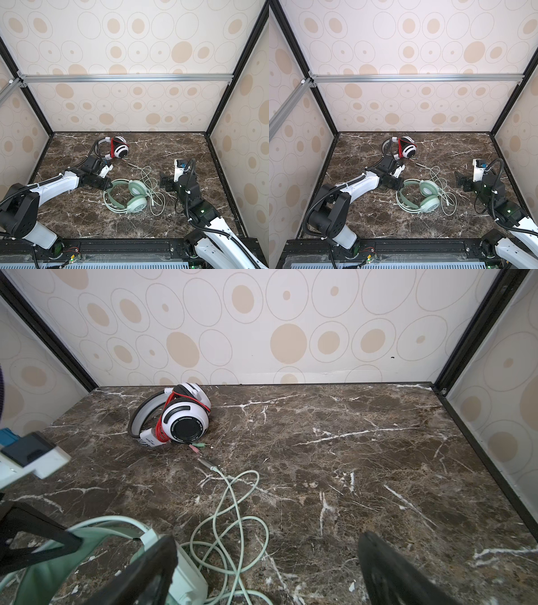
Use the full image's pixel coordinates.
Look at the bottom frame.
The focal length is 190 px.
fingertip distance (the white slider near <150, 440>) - 437 mm
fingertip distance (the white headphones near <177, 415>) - 368 mm
